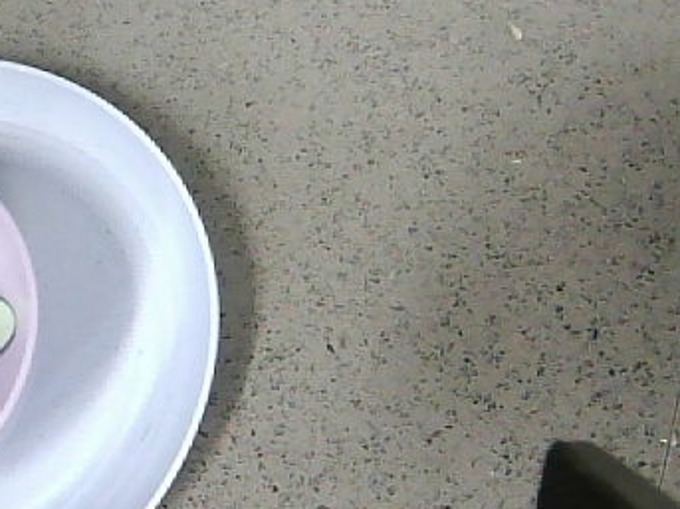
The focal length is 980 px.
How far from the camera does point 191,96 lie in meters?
0.412

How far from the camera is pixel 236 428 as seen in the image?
0.358 m

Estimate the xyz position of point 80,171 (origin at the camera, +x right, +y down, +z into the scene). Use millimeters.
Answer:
(-103, -33, 382)

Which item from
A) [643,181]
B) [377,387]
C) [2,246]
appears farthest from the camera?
[643,181]

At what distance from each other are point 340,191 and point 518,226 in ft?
0.232

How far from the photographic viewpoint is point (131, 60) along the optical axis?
0.418m

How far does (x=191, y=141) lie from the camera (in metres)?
0.403

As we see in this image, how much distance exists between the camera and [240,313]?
1.231 feet

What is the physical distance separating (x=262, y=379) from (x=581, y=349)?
11.8 cm

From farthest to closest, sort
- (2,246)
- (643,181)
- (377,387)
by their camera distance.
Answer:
(643,181) > (377,387) > (2,246)

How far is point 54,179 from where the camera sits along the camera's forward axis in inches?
15.11

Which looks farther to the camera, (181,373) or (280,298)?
(280,298)

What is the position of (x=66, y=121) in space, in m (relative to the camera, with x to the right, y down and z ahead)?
(-0.109, -0.053, 0.382)

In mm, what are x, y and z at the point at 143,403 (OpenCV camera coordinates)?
(-71, 54, 349)

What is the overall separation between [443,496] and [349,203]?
4.69 inches

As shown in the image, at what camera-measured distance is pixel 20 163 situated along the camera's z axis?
386 mm

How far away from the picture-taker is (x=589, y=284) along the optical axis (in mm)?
384

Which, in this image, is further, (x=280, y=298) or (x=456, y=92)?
(x=456, y=92)

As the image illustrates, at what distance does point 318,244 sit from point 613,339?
0.115 metres

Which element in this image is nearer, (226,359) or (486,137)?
(226,359)

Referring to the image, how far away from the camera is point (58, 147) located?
0.385m

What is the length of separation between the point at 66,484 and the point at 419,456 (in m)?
0.126

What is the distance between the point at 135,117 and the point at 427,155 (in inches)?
4.80
